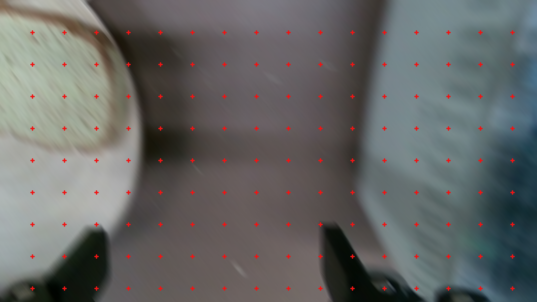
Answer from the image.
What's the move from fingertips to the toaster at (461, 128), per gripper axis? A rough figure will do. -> Right by 110 millimetres, up by 47 millimetres, forward by 1 millimetre
